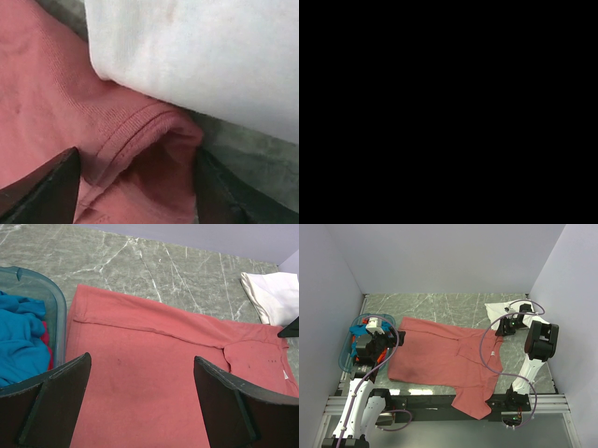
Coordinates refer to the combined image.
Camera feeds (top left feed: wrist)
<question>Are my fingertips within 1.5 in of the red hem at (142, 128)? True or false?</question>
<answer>True</answer>
